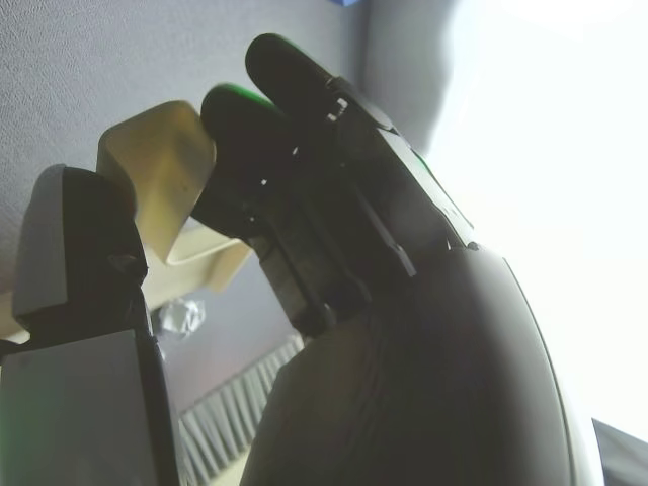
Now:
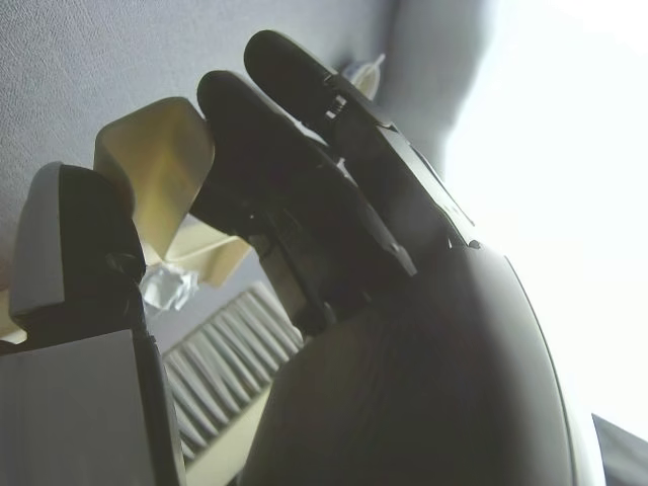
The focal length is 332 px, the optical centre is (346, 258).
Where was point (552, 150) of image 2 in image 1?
[521, 167]
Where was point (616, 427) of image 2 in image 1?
[617, 431]
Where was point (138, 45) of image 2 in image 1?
[116, 111]
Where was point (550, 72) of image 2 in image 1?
[511, 96]
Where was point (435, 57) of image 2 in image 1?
[404, 87]
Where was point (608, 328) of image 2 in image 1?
[596, 332]
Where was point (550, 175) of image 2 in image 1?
[522, 190]
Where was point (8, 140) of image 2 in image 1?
[3, 206]
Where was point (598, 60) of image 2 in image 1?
[554, 83]
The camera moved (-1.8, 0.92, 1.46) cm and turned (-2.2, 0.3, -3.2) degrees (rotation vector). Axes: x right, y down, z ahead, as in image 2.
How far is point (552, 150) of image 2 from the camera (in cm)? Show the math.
In image 1: (521, 167)
Lens distortion: small
Without the rotation = (521, 167) rotated by (2.2, -0.3, 3.2) degrees = (526, 163)
Shift in x = 526 − 552 = -26 px
Pixels from centre = 526 − 346 = 180 px
Depth = (focal length × move right − pixels from centre × move ahead) / shift = (332 × (-1.8) − 180 × 1.46) / (-26) = (-597.6 − 262.8) / (-26) = -860.4 / (-26) = 33.1 cm
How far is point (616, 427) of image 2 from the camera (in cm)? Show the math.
In image 1: (617, 431)
Lens distortion: small
Without the rotation = (617, 431) rotated by (2.2, -0.3, 3.2) degrees = (599, 429)
Shift in x = 599 − 616 = -17 px
Pixels from centre = 599 − 346 = 253 px
Depth = (focal length × move right − pixels from centre × move ahead) / shift = (332 × (-1.8) − 253 × 1.46) / (-17) = (-597.6 − 369.38) / (-17) = -966.98 / (-17) = 56.9 cm
